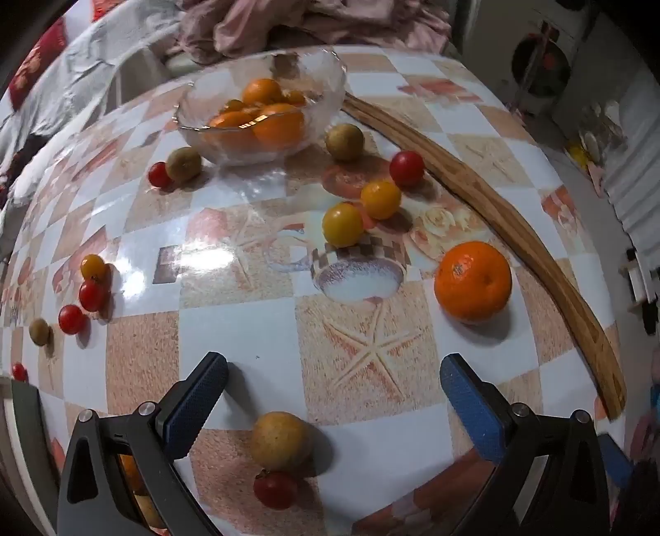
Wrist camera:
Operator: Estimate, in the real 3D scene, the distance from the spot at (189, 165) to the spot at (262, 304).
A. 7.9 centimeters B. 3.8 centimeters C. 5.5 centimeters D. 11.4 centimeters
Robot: D
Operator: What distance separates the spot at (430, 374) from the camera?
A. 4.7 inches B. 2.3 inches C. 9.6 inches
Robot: A
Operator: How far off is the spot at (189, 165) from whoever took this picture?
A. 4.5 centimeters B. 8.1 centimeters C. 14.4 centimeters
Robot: C
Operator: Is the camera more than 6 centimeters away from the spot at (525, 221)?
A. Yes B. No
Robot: A
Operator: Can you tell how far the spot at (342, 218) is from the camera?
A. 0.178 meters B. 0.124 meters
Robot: B
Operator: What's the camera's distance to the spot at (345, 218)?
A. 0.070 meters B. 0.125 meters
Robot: B
